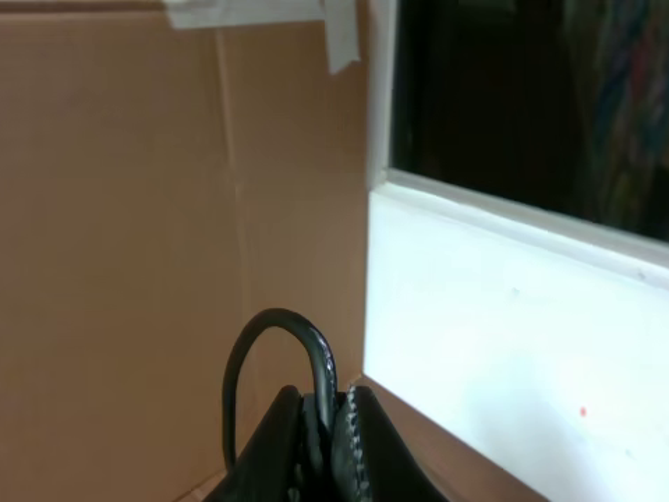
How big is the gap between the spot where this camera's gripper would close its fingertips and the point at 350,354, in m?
0.695

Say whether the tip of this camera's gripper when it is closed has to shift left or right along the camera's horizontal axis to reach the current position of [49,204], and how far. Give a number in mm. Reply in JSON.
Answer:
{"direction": "left", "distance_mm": 243}

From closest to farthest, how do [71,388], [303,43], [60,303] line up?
[60,303]
[71,388]
[303,43]

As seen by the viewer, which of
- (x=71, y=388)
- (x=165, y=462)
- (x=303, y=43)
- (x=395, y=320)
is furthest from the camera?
(x=395, y=320)

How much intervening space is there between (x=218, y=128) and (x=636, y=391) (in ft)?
1.708

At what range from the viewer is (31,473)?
456mm

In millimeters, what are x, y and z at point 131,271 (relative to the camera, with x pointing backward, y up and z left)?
(-455, -20, 206)

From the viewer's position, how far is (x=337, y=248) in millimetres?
657

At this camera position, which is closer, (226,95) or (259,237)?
(226,95)

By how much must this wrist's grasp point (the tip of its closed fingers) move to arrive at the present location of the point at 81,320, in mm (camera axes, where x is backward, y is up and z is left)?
(-341, -34, 245)

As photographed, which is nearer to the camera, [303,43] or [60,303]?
[60,303]

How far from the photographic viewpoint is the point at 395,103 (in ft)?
2.038

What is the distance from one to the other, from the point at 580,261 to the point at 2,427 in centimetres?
60.0

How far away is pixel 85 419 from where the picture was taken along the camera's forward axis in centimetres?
47.7

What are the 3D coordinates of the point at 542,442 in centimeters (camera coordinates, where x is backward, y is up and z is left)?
(-59.0, -24.9, -27.1)

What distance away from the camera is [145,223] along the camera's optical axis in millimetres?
448

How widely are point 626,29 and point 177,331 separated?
0.566 meters

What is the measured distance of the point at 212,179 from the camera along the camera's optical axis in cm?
48.1

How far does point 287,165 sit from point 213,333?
22.5 cm

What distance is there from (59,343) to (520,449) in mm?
583

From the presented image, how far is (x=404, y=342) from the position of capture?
2.357 ft

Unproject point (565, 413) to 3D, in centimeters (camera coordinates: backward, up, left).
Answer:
(-55.1, -19.7, -28.0)

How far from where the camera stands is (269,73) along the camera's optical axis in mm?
487

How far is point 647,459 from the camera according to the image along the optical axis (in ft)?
1.629

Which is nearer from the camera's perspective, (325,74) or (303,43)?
(303,43)

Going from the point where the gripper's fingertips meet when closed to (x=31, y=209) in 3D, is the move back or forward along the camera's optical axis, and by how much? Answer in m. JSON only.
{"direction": "forward", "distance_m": 0.281}

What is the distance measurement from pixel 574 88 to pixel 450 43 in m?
0.164
